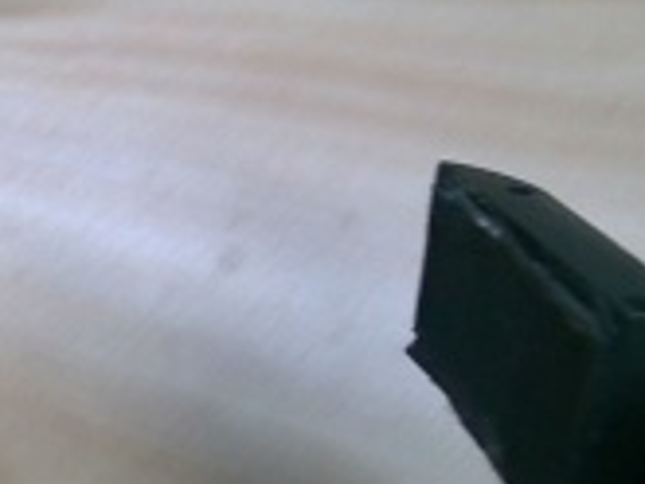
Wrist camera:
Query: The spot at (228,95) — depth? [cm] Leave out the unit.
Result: 16.6
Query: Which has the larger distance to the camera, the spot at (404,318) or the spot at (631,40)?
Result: spot at (631,40)
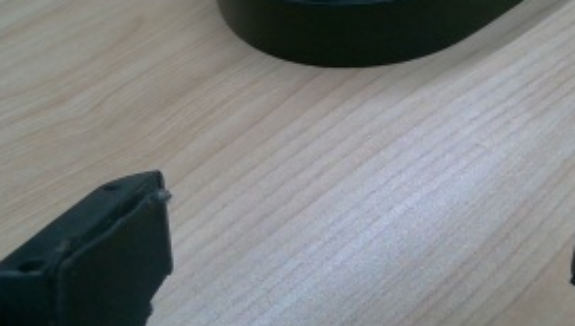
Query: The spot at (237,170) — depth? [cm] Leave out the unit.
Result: 17.1
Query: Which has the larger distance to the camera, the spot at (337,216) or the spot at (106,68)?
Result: spot at (106,68)
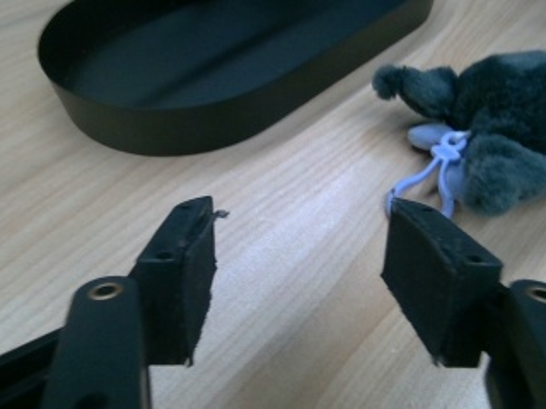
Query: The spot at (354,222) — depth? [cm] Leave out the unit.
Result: 16.7
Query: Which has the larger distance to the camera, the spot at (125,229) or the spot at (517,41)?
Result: spot at (517,41)
